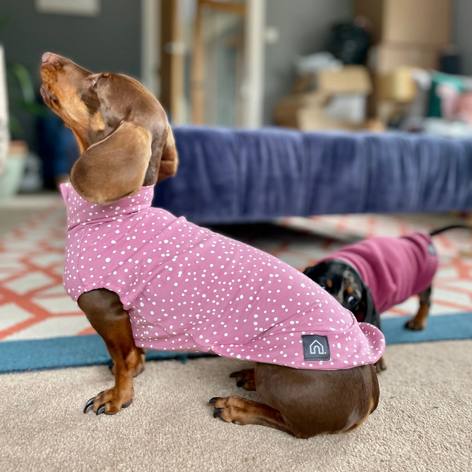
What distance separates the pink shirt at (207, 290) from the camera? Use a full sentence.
Measured from the camera, the pink shirt at (207, 290) is 66.9 cm away.
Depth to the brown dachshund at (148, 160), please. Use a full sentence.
The camera sees the brown dachshund at (148, 160) at a depth of 65.0 cm.
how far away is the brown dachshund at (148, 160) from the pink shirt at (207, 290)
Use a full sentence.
The pink shirt at (207, 290) and the brown dachshund at (148, 160) sit about 13.2 cm from each other.
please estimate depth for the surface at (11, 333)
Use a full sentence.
From the lens, the surface at (11, 333) is about 89.1 cm away.
